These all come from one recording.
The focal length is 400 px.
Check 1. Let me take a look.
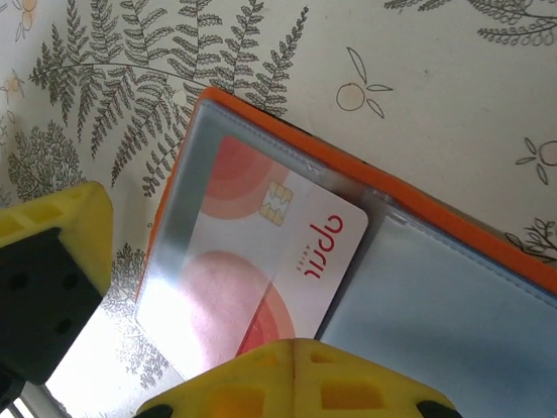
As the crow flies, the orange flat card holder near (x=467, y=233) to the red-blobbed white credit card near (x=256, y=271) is 6.6 centimetres.
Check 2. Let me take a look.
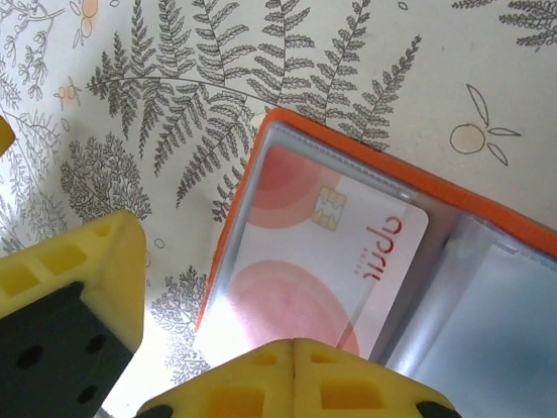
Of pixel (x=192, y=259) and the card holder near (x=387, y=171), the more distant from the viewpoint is pixel (x=192, y=259).
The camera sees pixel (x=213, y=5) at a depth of 14.5 centimetres.
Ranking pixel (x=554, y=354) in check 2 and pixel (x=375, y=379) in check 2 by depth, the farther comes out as pixel (x=554, y=354) in check 2.
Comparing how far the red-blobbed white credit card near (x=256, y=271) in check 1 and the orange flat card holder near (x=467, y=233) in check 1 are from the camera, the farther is the red-blobbed white credit card.
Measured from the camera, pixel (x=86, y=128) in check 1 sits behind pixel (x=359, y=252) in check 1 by 7.0 centimetres.
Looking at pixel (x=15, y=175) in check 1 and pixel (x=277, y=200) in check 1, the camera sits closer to pixel (x=277, y=200) in check 1.
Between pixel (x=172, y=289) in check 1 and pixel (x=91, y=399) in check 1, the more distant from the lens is pixel (x=91, y=399) in check 1.
